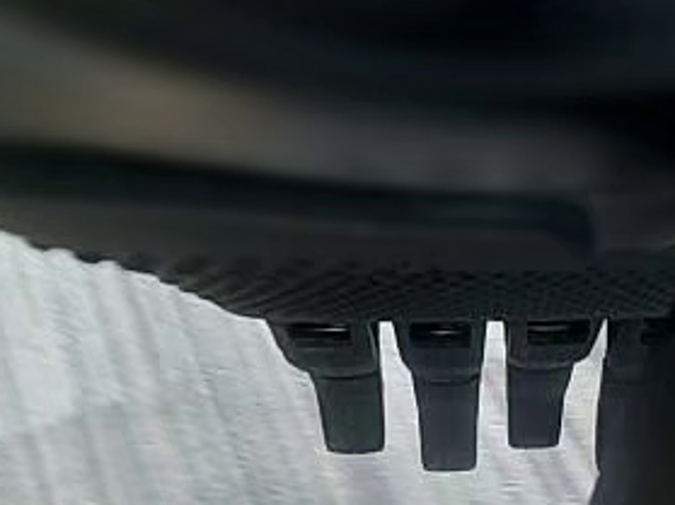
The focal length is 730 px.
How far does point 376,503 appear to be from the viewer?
0.47 metres

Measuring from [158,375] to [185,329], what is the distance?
0.125 ft

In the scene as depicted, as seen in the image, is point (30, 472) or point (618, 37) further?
point (30, 472)

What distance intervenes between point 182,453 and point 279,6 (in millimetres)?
483

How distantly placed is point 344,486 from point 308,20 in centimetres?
45.5

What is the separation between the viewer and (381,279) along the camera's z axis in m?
0.08

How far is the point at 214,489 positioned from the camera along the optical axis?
0.48 m

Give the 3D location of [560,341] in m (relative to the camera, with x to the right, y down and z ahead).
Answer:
(0.033, 0.013, 0.107)

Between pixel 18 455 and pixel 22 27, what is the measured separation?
0.51 meters

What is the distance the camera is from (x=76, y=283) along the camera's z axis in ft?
1.92

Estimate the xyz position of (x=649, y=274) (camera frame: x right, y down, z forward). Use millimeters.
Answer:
(31, 2, 69)

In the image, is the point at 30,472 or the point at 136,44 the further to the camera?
the point at 30,472

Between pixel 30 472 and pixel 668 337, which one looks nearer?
pixel 668 337

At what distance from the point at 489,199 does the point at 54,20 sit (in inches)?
1.24

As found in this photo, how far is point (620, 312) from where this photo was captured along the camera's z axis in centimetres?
8.1

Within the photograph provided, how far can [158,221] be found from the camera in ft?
0.23

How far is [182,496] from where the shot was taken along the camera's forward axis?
485 millimetres

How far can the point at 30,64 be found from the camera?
6.1cm

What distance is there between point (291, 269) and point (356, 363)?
2.37 inches

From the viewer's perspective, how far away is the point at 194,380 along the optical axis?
1.745ft

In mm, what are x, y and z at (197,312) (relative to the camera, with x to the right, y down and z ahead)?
(-97, 46, 562)
